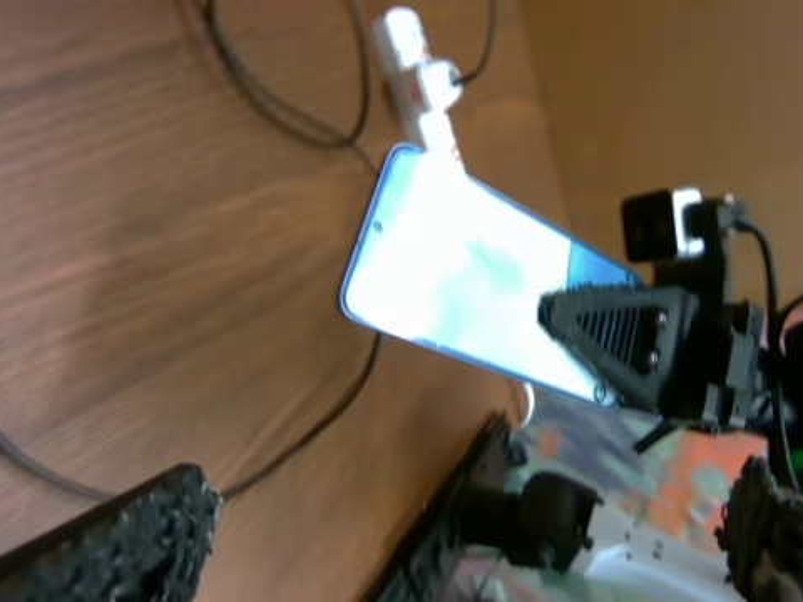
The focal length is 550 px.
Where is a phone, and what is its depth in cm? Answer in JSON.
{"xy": [460, 258], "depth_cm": 23.4}
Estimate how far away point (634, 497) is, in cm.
122.1
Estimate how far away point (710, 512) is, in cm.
113.4
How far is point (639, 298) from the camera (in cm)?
27.0
